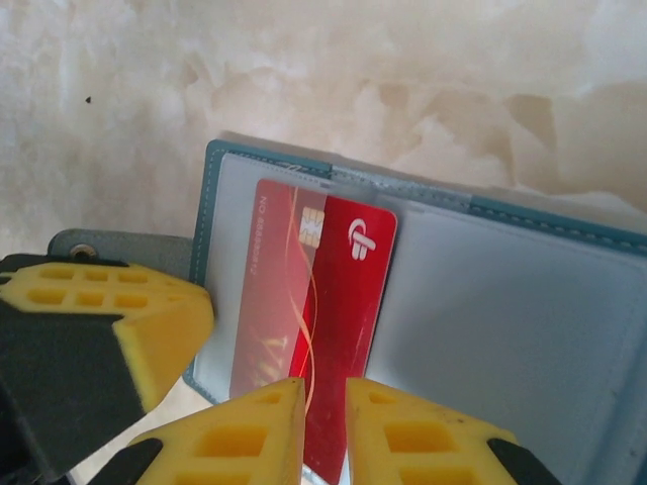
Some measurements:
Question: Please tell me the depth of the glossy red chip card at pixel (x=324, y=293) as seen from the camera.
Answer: 11.8 cm.

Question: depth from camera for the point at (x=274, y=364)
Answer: 13.3 cm.

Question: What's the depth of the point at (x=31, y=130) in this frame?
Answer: 26.4 cm.

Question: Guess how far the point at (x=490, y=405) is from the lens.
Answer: 9.2 cm.

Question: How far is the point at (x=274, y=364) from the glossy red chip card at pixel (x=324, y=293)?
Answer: 3.4 cm.

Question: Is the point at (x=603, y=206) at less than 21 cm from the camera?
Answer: Yep.

